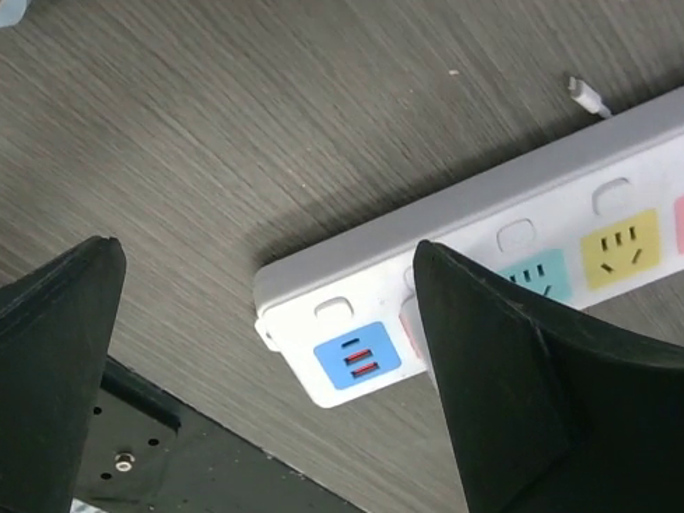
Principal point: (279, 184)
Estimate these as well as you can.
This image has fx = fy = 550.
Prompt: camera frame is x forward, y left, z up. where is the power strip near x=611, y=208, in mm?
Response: (227, -139, -10)

